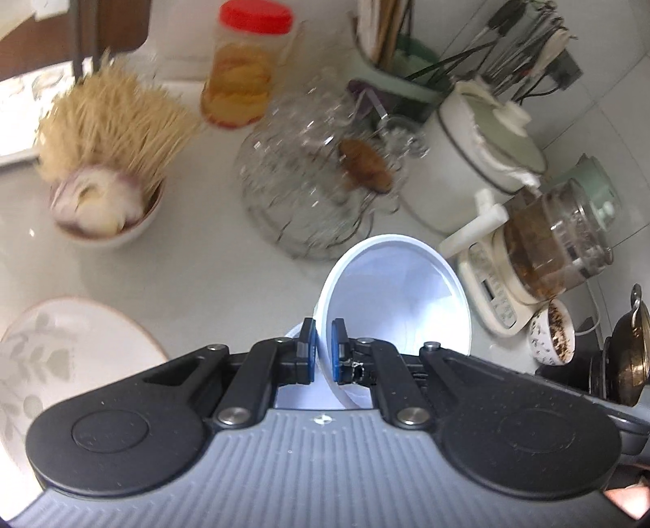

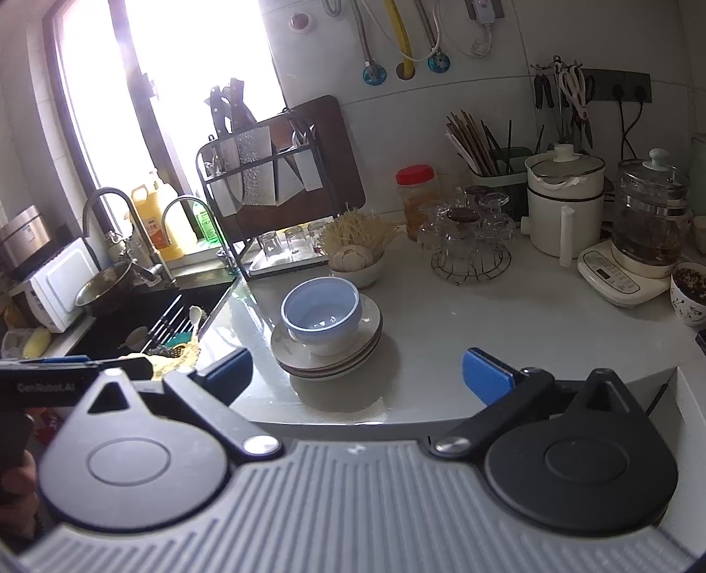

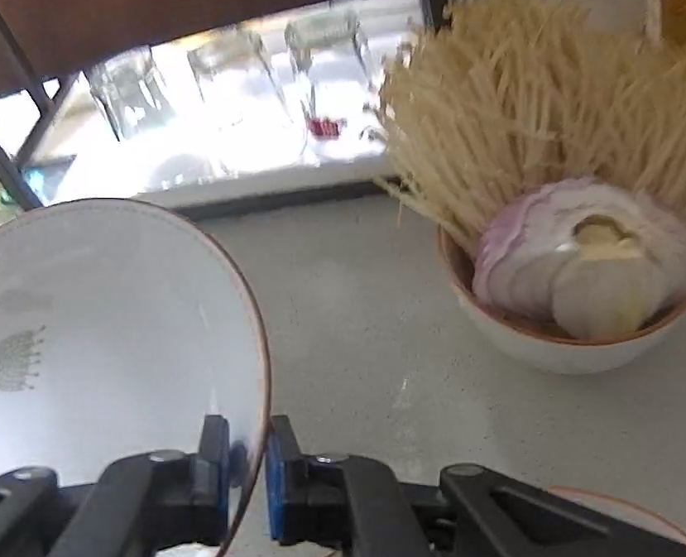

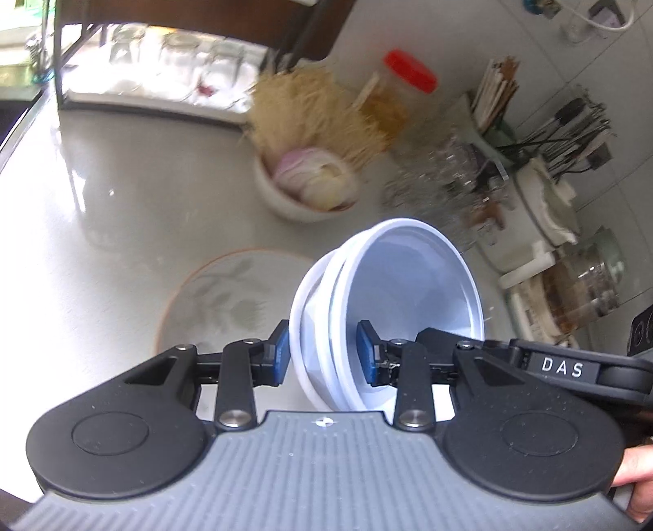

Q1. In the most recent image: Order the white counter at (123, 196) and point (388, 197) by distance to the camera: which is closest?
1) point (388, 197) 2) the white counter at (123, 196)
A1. 2

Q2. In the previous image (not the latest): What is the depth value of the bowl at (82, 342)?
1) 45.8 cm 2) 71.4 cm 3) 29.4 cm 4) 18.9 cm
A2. 4

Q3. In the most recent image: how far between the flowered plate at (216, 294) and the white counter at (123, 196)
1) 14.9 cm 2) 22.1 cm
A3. 1

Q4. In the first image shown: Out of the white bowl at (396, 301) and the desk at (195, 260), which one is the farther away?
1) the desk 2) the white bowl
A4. 1

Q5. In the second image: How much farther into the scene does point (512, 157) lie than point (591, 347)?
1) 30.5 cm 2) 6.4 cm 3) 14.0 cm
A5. 1

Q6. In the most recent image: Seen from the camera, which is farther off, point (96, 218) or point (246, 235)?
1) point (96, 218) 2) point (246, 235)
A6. 2

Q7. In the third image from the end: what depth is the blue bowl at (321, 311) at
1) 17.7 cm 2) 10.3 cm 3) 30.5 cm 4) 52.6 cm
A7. 4

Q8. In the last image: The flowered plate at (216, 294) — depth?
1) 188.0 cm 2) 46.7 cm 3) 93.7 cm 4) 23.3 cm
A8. 4

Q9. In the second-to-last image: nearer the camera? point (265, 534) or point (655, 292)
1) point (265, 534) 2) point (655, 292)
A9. 2

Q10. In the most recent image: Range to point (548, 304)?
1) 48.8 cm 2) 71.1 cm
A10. 1

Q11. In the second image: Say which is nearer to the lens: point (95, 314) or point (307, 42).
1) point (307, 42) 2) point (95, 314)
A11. 1

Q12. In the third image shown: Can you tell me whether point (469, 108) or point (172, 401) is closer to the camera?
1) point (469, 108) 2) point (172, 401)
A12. 2

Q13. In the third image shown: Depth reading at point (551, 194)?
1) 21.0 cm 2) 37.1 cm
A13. 1

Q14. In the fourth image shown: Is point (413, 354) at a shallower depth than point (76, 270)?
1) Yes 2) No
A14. 1

